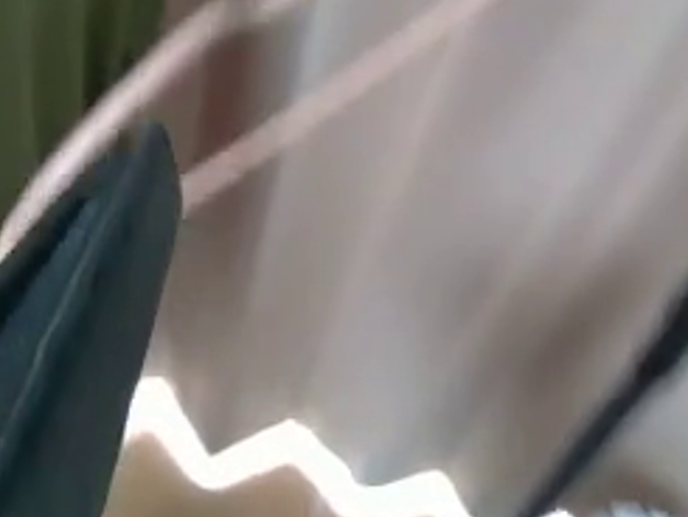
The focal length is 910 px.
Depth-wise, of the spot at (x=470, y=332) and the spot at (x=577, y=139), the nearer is the spot at (x=577, y=139).
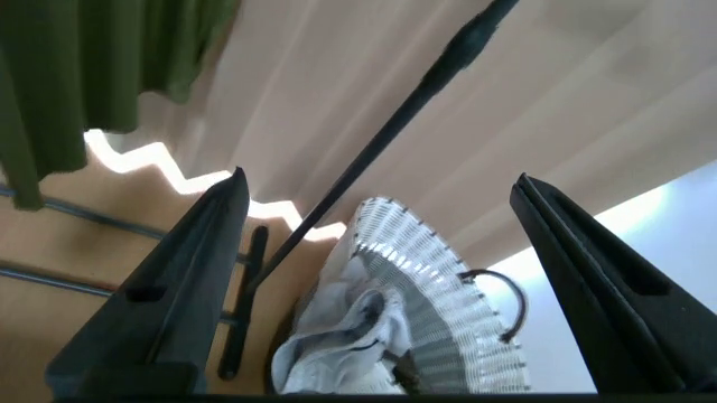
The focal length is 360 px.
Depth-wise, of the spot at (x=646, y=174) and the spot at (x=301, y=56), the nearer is the spot at (x=301, y=56).
